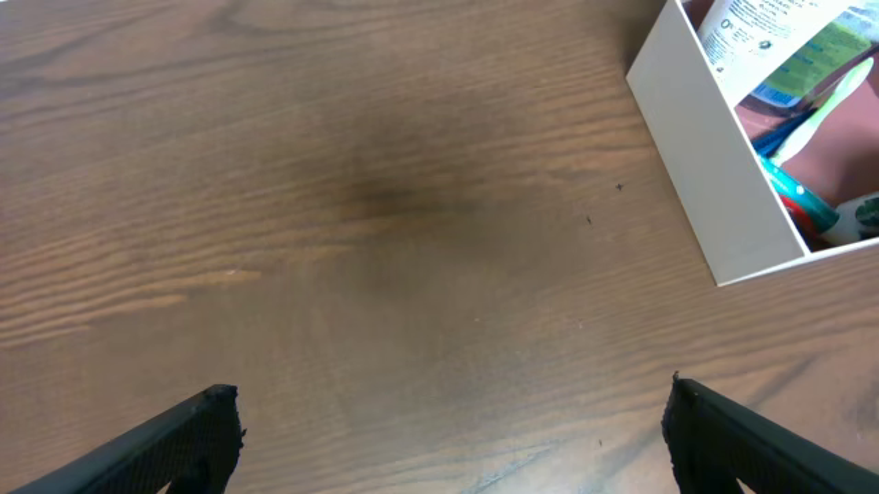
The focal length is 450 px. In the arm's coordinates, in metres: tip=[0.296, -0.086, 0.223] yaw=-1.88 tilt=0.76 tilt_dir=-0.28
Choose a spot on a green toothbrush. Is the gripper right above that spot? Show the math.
Green toothbrush: pixel (801, 136)
Where the gripper would land: (449, 392)
Gap right in the image ≈ 0.270 m
Gap up in the image ≈ 0.187 m
Image right, in the arm's axes = (cos(yaw), sin(yaw)) = (cos(-1.88), sin(-1.88)) = (-0.304, -0.953)
Image up, in the arm's axes = (-sin(yaw), cos(yaw)) = (0.953, -0.304)
Move = gap right · image right + gap up · image up = 0.270 · (-0.304, -0.953) + 0.187 · (0.953, -0.304) = (0.096, -0.314) m
Target = tip + move = (0.296, -0.086) + (0.096, -0.314) = (0.392, -0.400) m
Length of the move = √(0.096² + (-0.314)²) = 0.328 m
Lined up (within 0.02 m)? 0.328 ≥ 0.02, so no
